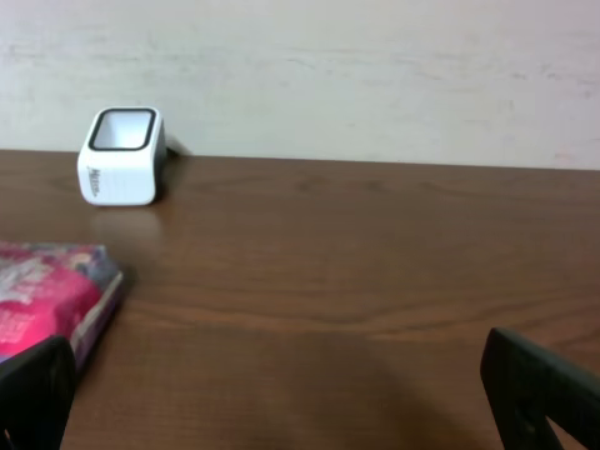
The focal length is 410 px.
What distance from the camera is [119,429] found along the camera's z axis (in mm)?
241

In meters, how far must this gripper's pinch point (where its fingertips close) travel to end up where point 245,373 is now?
0.202

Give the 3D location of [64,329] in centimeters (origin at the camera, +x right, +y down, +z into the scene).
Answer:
(-14.9, 6.6, 24.6)

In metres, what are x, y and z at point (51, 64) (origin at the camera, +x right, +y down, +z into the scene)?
(-0.345, -0.224, 0.536)

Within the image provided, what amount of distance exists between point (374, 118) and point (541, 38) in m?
0.221

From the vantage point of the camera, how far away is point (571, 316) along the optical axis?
345 millimetres

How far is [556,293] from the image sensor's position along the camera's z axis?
14.59 inches

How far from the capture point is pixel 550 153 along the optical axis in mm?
600

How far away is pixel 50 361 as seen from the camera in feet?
0.264

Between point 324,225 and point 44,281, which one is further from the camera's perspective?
point 324,225

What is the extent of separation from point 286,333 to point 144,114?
0.342 m

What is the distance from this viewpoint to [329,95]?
1.832 ft

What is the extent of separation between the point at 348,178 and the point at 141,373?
14.60 inches

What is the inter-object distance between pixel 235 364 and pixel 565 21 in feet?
1.820

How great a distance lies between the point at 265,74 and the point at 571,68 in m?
0.394

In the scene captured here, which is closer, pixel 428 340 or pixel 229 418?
pixel 229 418

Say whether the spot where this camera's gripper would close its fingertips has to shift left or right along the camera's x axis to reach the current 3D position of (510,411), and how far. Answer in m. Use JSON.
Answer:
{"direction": "right", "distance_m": 0.051}

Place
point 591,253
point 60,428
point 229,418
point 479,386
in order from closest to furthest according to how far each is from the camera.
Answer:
point 60,428 → point 229,418 → point 479,386 → point 591,253

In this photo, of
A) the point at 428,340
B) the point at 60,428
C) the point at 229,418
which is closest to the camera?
the point at 60,428

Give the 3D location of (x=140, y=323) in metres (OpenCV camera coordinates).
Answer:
(-0.128, 0.079, 0.317)

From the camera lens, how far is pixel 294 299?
34.8 cm

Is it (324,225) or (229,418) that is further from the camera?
(324,225)

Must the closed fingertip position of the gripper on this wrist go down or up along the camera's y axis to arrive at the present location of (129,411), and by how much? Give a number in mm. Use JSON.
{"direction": "down", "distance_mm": 85}

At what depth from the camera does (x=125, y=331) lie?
0.307 m

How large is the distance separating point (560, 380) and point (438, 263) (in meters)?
0.339

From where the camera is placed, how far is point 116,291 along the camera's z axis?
31.1 cm

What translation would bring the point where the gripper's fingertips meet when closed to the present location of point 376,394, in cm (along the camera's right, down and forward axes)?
(5.8, 7.8, 17.8)
